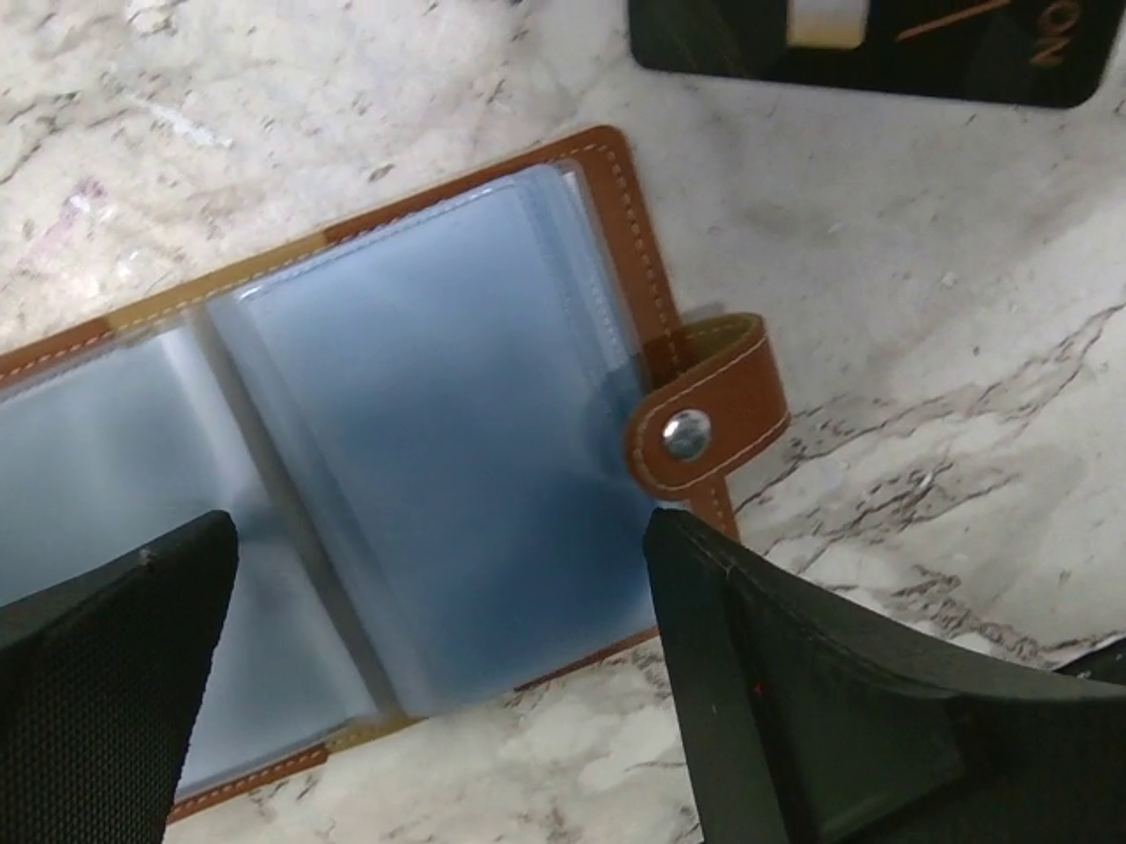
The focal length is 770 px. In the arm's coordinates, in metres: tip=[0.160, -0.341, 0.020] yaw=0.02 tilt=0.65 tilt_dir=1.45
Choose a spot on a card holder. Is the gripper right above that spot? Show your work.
Card holder: at (391, 391)
Going straight down, the gripper lands at: (439, 518)
Error right in the image ~ -0.008 m
Error up in the image ~ 0.026 m
Image right, in the arm's axes = (cos(yaw), sin(yaw)) = (cos(0.02), sin(0.02)) = (1.000, 0.020)
Image up, in the arm's axes = (-sin(yaw), cos(yaw)) = (-0.020, 1.000)
Move = error right * image right + error up * image up = -0.008 * (1.000, 0.020) + 0.026 * (-0.020, 1.000) = (-0.009, 0.026) m
Goal = tip + move = (0.160, -0.341) + (-0.009, 0.026) = (0.151, -0.315) m
Distance to move = sqrt((-0.009)**2 + 0.026**2) = 0.028 m
Lined up (within 0.02 m)? 0.028 >= 0.02, so no
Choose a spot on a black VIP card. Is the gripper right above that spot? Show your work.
Black VIP card: at (996, 51)
Going straight down, the gripper lands at: (439, 518)
Error right in the image ~ 0.050 m
Error up in the image ~ 0.072 m
Image right, in the arm's axes = (cos(yaw), sin(yaw)) = (cos(0.02), sin(0.02)) = (1.000, 0.020)
Image up, in the arm's axes = (-sin(yaw), cos(yaw)) = (-0.020, 1.000)
Move = error right * image right + error up * image up = 0.050 * (1.000, 0.020) + 0.072 * (-0.020, 1.000) = (0.049, 0.073) m
Goal = tip + move = (0.160, -0.341) + (0.049, 0.073) = (0.209, -0.268) m
Distance to move = sqrt(0.049**2 + 0.073**2) = 0.088 m
Lined up (within 0.02 m)? 0.088 >= 0.02, so no
